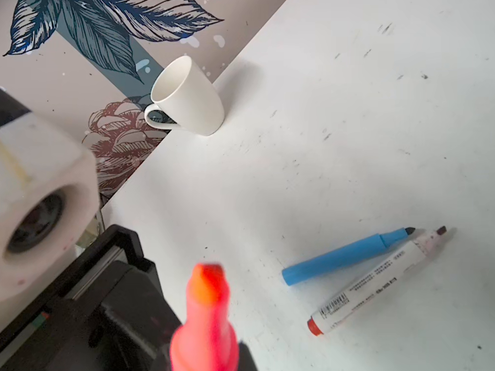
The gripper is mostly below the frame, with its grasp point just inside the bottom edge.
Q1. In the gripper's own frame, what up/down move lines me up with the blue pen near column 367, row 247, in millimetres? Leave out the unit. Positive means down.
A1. 95

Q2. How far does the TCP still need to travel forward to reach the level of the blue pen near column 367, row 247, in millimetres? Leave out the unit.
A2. 168

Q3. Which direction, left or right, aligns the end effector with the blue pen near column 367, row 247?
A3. right

